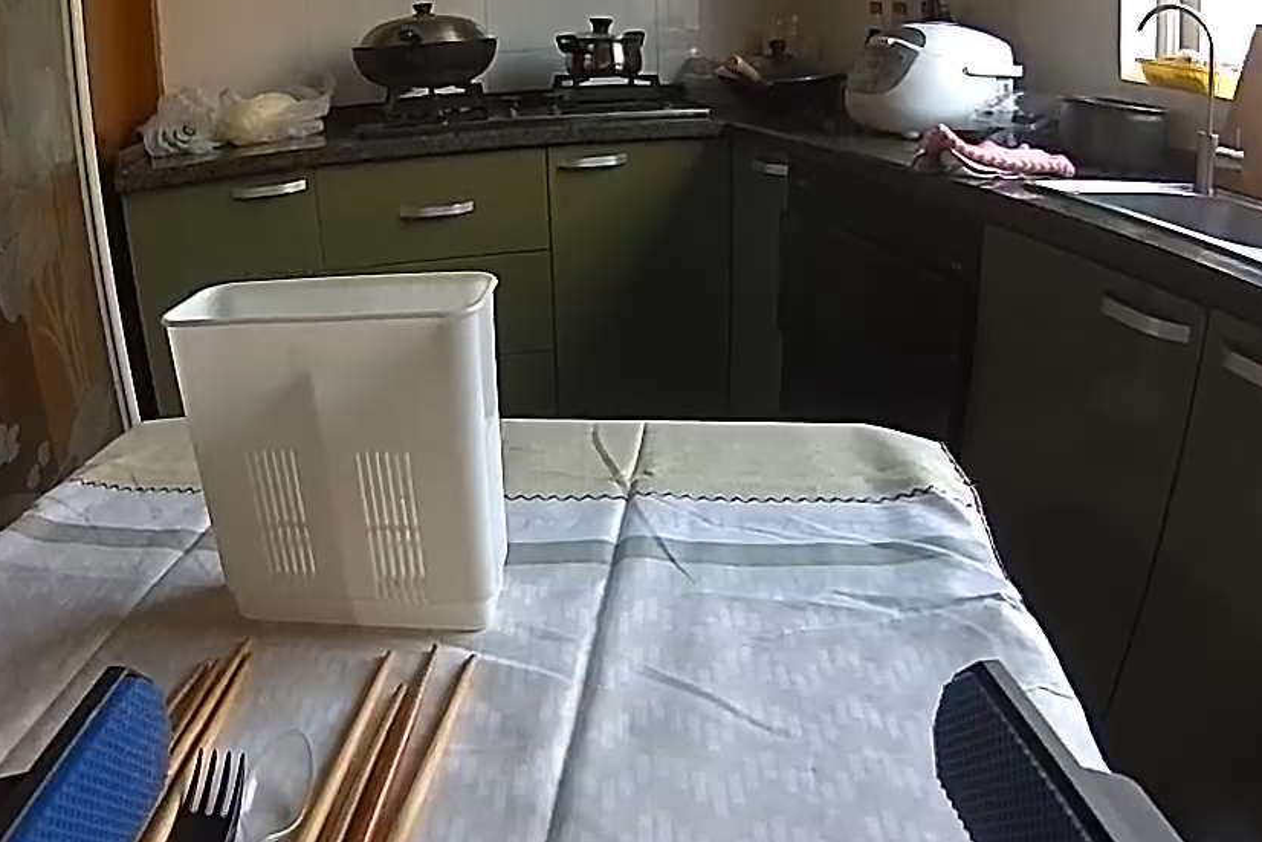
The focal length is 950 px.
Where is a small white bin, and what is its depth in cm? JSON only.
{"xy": [338, 402], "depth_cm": 39.6}
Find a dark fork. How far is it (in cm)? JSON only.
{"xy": [211, 803], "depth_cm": 33.3}
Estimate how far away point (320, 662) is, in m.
0.423
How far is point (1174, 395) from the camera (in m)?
0.813
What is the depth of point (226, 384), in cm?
40.0
